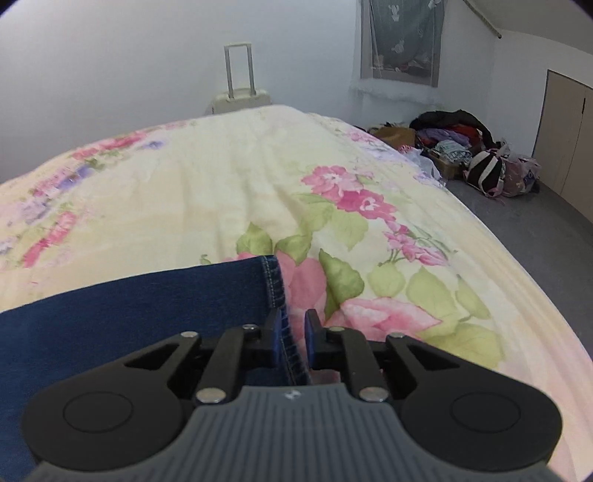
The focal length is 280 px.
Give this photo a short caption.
Gripper at dark fabric on a floral bed

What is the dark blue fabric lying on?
A floral bedspread

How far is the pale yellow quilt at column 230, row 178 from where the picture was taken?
363 mm

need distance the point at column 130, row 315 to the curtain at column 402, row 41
2501 mm

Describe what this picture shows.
A black gripper is in front of dark blue fabric on a bed with a flowered cover, with a pale suitcase, a pile of clothes and bags, and a window in the room behind.

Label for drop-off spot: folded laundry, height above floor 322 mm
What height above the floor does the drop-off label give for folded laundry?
322 mm

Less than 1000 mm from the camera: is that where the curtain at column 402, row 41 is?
Nope

